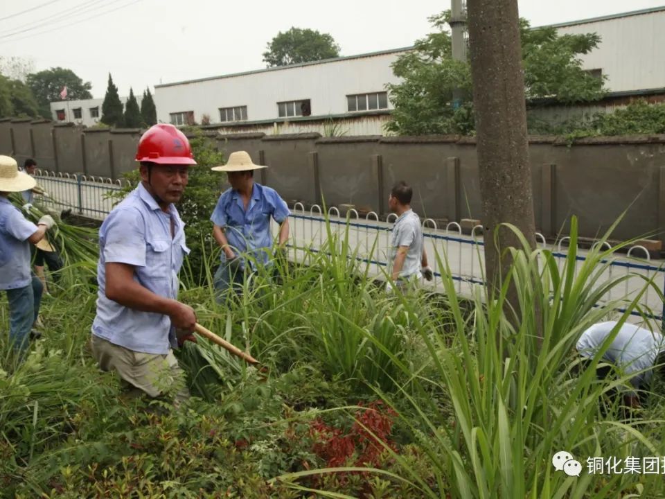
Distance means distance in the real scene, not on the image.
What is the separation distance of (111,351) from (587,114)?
49.2 ft

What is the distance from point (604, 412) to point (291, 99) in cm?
2974

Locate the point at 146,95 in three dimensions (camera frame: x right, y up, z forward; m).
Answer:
(-10.90, 9.03, 43.80)

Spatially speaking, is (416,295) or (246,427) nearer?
(246,427)

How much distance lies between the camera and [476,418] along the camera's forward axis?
7.93 ft

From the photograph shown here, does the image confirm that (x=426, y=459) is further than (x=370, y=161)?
No

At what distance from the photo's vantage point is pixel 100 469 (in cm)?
267

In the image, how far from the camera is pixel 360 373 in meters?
3.42

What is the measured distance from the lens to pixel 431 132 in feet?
52.4

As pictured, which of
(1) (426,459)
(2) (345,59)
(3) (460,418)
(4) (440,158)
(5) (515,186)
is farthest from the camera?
(2) (345,59)

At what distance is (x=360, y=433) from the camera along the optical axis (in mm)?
2877

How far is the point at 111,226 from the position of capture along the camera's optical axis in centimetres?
316

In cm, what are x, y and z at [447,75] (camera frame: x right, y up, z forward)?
(238, 358, 1545)

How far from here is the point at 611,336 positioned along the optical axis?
2226mm

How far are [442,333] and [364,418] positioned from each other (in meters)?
0.94

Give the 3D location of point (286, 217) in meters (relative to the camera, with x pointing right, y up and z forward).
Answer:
(-0.36, 0.24, 5.80)

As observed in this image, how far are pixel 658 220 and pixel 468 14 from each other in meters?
9.01

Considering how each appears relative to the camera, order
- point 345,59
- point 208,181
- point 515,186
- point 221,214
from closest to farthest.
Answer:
point 515,186 → point 221,214 → point 208,181 → point 345,59

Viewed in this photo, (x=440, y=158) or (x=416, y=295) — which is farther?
(x=440, y=158)

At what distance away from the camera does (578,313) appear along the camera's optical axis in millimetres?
2824

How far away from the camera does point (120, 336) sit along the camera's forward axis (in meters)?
3.29

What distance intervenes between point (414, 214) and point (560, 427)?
3565 millimetres

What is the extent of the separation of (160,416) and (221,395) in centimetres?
32
